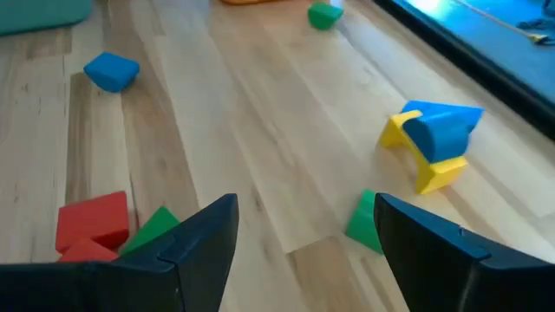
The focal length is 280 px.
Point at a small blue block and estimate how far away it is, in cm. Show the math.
Position in the image: (113, 70)
Opposite edges: (97, 85), (124, 58)
Size in the image = sqrt((124 - 97)^2 + (85 - 58)^2) = 38 px
Actual size ≈ 3.6 cm
Depth = focal length * actual size / size in the image = 280 * 3.6 / 38 = 26.5 cm
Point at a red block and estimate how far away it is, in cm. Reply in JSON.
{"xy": [93, 219], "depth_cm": 17.4}
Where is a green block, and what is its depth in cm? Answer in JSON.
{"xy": [162, 221], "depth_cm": 17.0}
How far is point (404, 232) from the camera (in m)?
0.084
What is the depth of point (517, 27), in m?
2.176
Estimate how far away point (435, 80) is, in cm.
31.2
